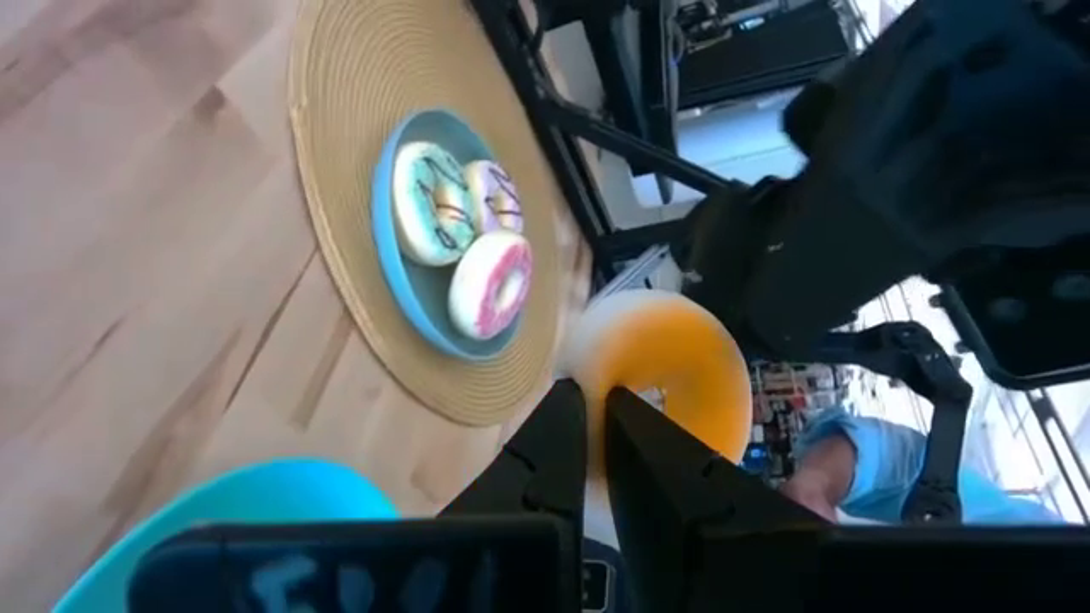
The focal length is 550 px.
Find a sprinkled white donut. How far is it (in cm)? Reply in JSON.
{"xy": [489, 283], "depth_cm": 37.9}
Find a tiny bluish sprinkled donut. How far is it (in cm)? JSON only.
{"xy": [494, 196], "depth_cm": 43.2}
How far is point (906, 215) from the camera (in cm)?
11.7
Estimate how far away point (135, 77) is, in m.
0.223
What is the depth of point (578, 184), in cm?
72.2
